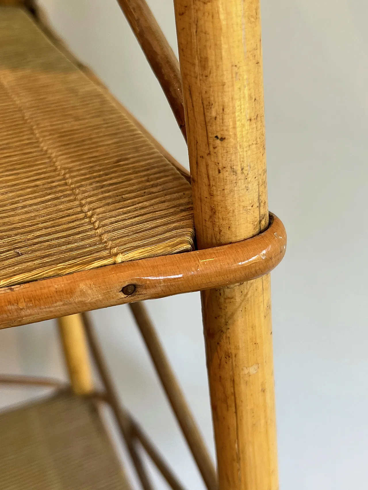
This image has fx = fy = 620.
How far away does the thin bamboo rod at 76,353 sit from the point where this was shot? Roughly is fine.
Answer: Depth: 73 centimetres.
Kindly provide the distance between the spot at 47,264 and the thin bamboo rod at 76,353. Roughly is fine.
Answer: Somewhere around 38 centimetres.
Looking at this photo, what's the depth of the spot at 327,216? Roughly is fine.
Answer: The depth is 64 centimetres.
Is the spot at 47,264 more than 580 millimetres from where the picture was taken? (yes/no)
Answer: no
